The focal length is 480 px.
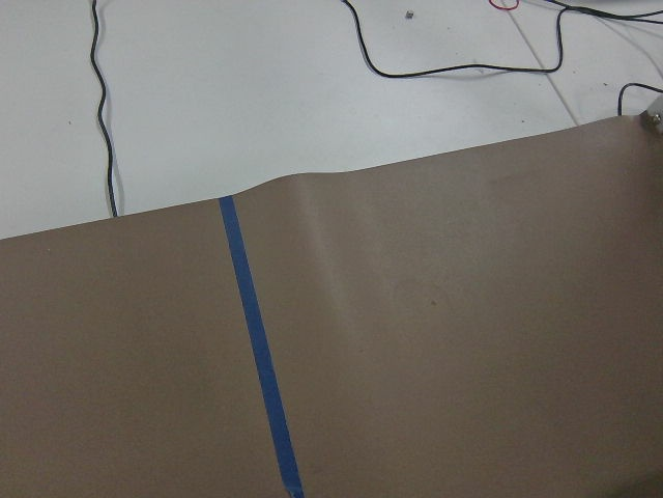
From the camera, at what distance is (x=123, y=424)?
284 mm

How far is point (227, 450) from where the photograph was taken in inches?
11.12

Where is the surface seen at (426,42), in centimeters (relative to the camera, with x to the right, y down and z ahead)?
(11.6, -25.9, 59.5)

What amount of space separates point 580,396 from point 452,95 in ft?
1.220

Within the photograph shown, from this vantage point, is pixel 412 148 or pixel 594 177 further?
pixel 412 148

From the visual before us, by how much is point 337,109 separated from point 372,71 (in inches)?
2.89

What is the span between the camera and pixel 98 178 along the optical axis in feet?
1.563

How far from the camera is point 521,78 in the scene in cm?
58.1

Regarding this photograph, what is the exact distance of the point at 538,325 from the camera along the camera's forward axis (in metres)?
0.331

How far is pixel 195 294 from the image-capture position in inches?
12.65

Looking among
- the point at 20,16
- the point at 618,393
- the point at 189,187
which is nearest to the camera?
the point at 618,393

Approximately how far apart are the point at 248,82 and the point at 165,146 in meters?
0.122

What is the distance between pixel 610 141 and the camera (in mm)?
407

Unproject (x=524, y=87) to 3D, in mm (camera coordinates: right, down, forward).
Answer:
(230, -196, 576)

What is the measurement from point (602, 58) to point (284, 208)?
503mm

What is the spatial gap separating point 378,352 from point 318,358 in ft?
0.129

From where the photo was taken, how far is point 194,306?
318 mm

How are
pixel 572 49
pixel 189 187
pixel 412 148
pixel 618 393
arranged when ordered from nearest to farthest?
pixel 618 393 → pixel 189 187 → pixel 412 148 → pixel 572 49

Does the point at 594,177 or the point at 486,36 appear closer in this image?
the point at 594,177

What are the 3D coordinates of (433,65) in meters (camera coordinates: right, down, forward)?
(0.122, -0.223, 0.579)

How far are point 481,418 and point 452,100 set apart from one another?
0.382 meters

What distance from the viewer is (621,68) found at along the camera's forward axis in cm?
60.3
